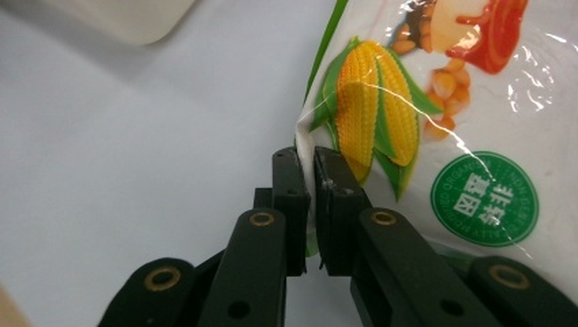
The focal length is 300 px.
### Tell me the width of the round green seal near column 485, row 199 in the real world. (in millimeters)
30 millimeters

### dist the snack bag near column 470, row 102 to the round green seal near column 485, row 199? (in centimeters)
2.9 centimeters

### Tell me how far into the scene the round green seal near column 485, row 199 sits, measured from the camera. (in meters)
0.085 meters

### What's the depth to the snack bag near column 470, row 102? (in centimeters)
8.8 centimeters

